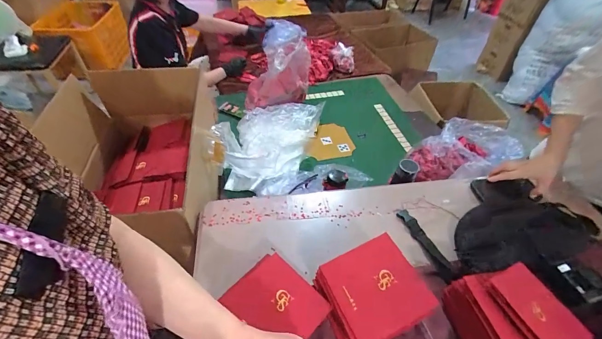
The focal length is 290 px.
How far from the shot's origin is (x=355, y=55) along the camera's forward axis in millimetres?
1616

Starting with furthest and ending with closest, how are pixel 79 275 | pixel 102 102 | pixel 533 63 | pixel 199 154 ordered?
pixel 533 63, pixel 102 102, pixel 199 154, pixel 79 275

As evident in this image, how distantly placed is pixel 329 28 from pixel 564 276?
194.4 centimetres

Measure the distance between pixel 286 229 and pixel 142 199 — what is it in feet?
1.665

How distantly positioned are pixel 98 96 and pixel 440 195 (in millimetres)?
1160

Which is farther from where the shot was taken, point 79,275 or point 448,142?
point 448,142

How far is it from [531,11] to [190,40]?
251.2 cm

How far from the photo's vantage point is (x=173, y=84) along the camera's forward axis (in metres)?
0.999

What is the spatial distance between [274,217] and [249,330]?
0.328m

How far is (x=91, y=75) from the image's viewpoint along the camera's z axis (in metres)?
1.005

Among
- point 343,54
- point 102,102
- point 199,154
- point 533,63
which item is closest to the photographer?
point 199,154

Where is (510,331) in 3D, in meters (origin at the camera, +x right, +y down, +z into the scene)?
(0.319, 0.247, 0.438)

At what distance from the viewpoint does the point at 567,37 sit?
1.932m

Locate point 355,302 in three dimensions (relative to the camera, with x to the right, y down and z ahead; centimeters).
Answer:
(9.0, 21.7, 47.0)

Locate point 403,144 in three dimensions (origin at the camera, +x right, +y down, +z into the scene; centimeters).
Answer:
(45.9, -11.0, 128.5)

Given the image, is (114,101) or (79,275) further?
(114,101)

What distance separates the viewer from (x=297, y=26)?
80.26 inches

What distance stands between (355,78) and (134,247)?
1466 mm

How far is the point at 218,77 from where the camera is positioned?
1.586 m

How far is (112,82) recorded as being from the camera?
1018 millimetres

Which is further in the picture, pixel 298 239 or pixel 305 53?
pixel 305 53

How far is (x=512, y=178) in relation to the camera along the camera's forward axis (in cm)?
71.6

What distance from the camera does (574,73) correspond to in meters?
0.660
